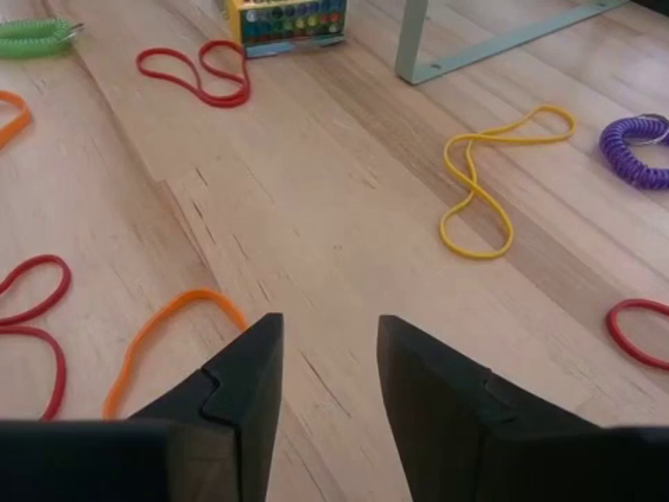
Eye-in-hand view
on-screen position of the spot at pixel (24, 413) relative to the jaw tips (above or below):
below
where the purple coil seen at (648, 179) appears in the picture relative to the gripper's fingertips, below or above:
above
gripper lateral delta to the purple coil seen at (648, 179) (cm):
right by 16.0
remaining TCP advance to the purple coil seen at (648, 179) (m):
0.120
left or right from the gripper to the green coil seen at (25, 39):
left
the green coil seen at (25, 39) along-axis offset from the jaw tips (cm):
23.2
